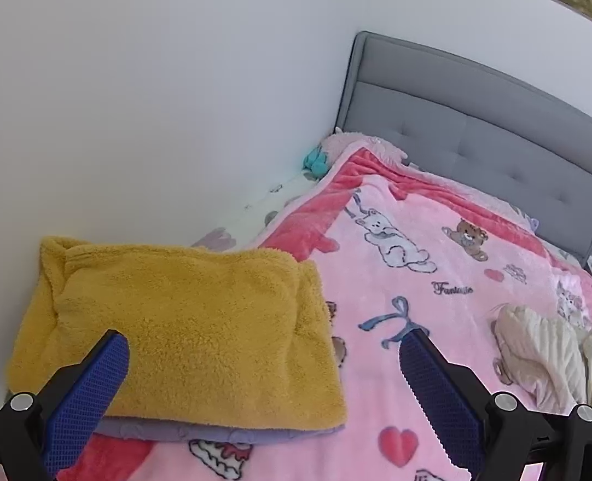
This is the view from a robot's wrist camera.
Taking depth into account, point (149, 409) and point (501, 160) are 66.6 inches apart.
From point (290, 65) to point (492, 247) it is 38.7 inches.
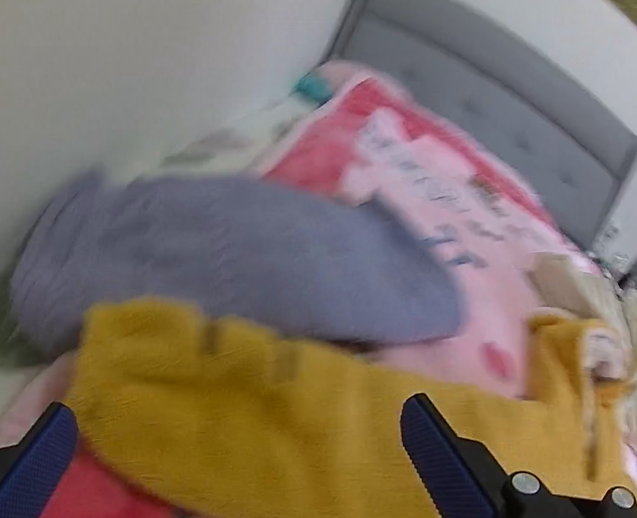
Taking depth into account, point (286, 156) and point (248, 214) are 13.2 inches apart.
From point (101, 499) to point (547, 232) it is 59.6 inches.
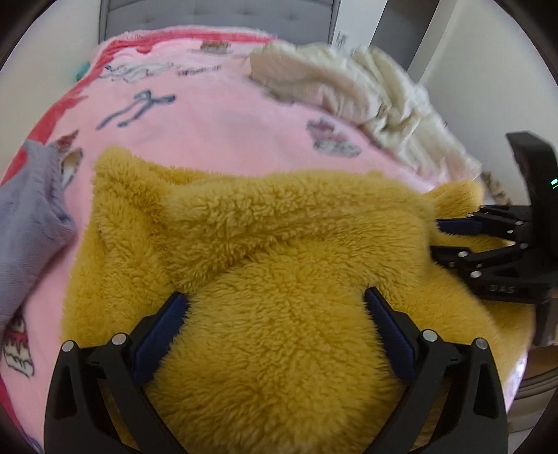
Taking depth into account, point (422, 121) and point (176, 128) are 20.1 inches apart.
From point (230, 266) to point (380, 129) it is 16.8 inches.
